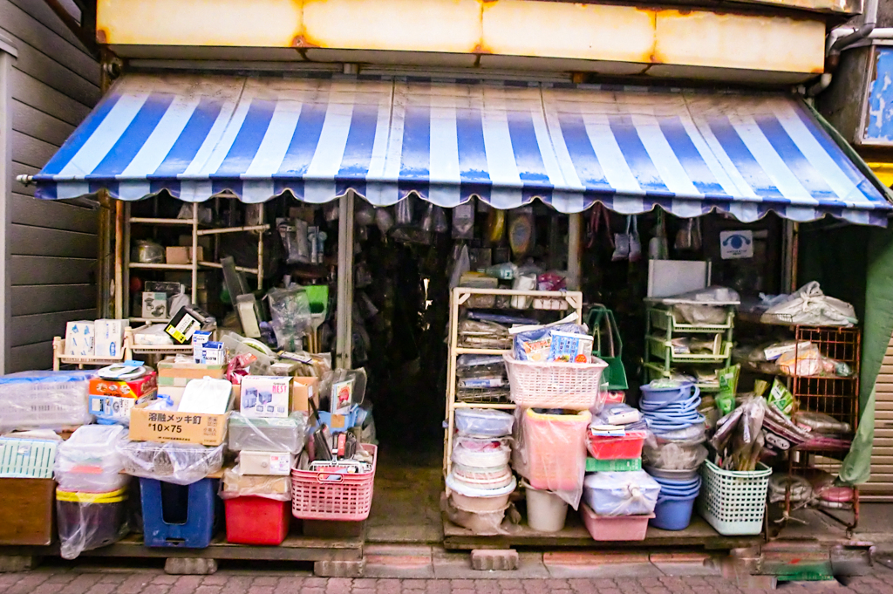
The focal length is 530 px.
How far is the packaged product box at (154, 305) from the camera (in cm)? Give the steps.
Opposite edges: (154, 291), (154, 318)
Actual size ~ 27.9 cm
Size in pixels = 318 - 291 = 27 px
Distance = focal length * actual size / size in pixels = 530 * 27.9 / 27 = 547.7 cm
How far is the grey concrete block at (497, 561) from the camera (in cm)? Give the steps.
Opposite edges: (470, 559), (518, 559)
Actual size ~ 39.5 cm
Size in pixels = 518 - 470 = 48 px
Distance = focal length * actual size / size in pixels = 530 * 39.5 / 48 = 436.1 cm
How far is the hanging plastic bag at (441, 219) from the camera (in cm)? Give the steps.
Opposite edges: (440, 206), (441, 233)
Actual size ~ 27.9 cm
Size in pixels = sqrt((441 - 440)**2 + (233 - 206)**2) = 27 px
Distance = focal length * actual size / size in pixels = 530 * 27.9 / 27 = 547.7 cm
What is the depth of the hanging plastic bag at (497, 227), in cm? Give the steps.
Opposite edges: (496, 208), (495, 243)
Actual size ~ 37.1 cm
Size in pixels = sqrt((496 - 495)**2 + (243 - 208)**2) = 35 px
Distance = focal length * actual size / size in pixels = 530 * 37.1 / 35 = 561.8 cm
